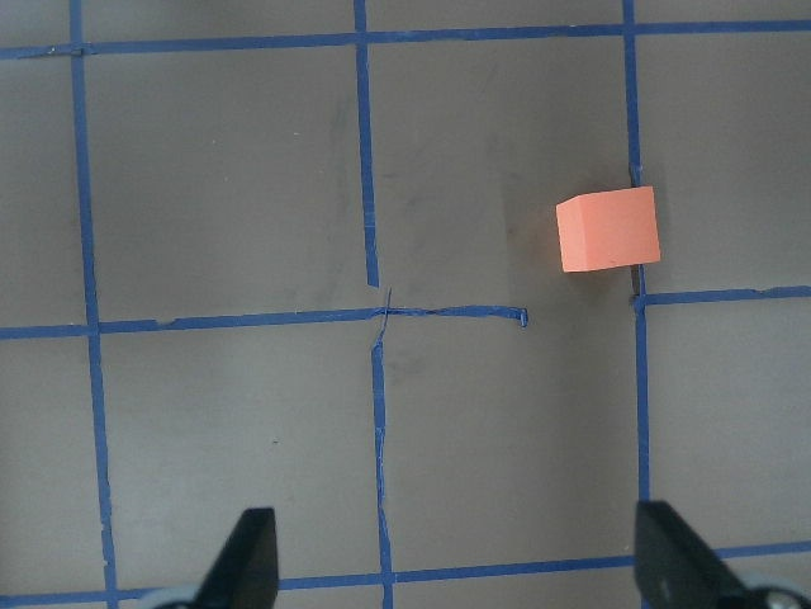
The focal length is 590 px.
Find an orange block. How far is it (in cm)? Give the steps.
Location: (606, 229)
Endpoints: (559, 236), (656, 223)
Size in pixels = √((656 - 559)² + (236 - 223)²) = 98 px
Actual size ≈ 7.8 cm
Depth = focal length · actual size / size in pixels = 590 · 7.8 / 98 = 47.0 cm
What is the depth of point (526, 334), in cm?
52.2
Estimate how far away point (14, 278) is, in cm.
50.3
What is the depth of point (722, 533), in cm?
53.7
